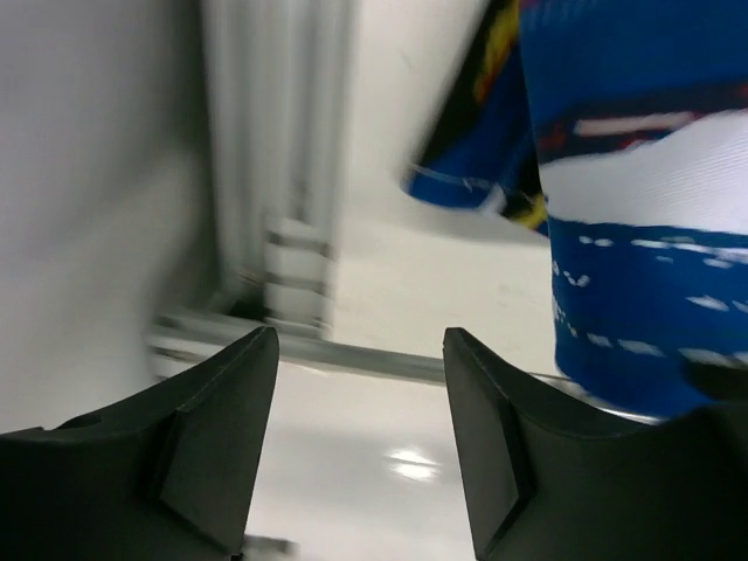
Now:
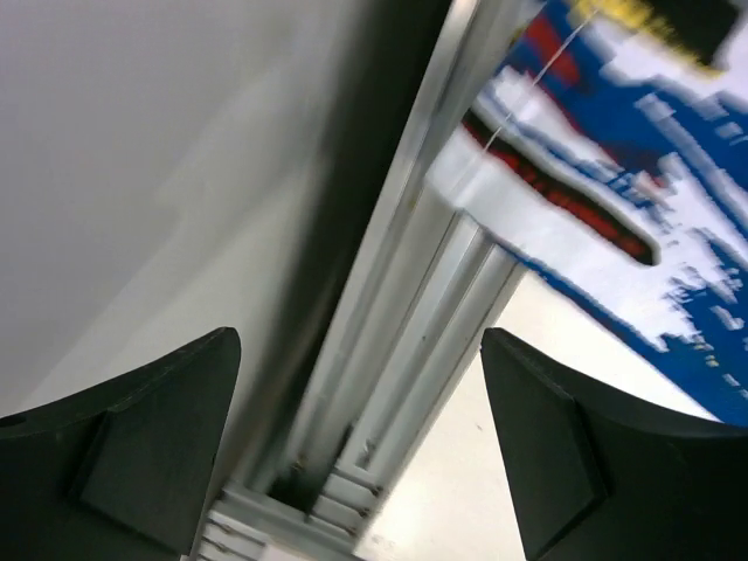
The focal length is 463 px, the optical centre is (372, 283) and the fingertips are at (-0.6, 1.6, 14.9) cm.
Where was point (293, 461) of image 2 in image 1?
[242, 274]
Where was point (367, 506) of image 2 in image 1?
[322, 280]
